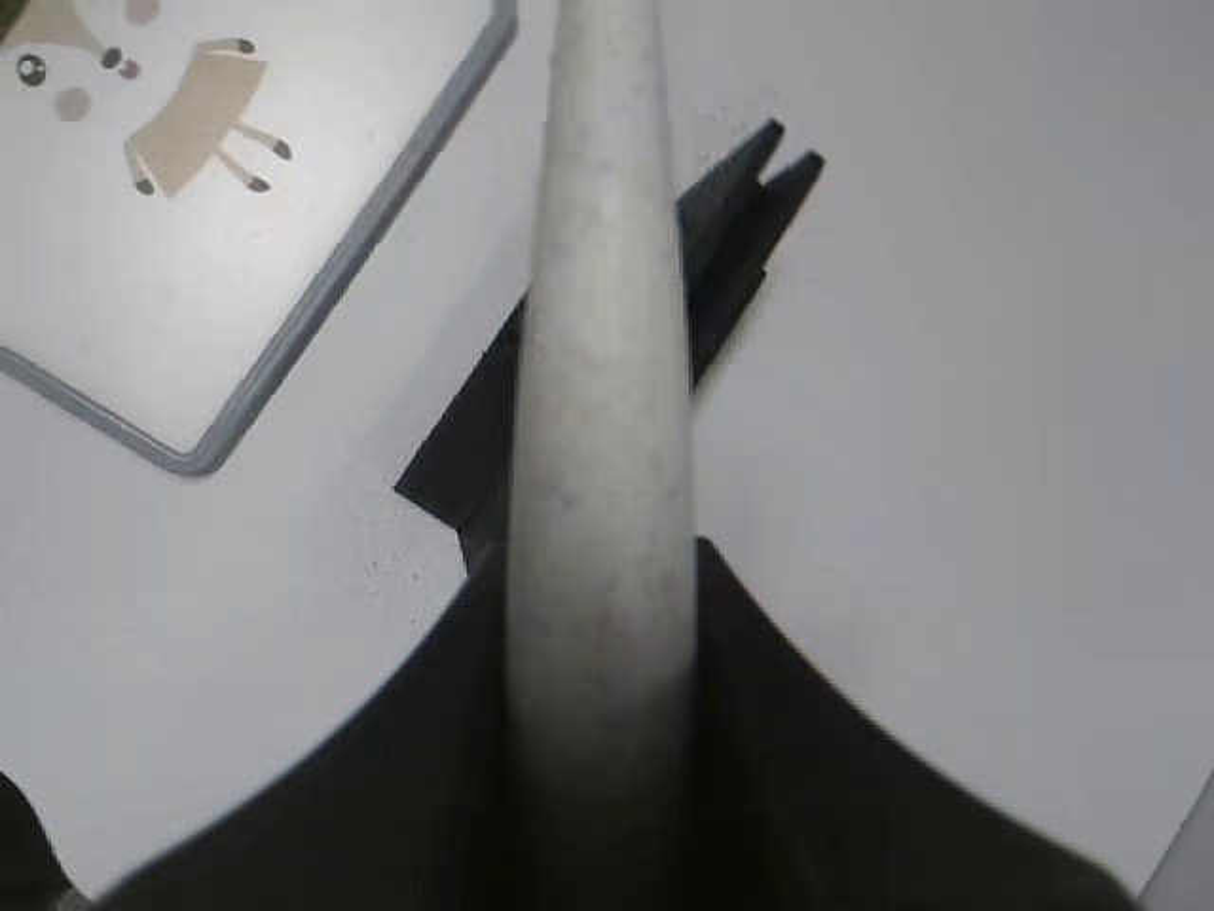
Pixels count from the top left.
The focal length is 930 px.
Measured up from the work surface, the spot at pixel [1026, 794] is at 0.0 in.
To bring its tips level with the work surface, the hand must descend 9.7 in.
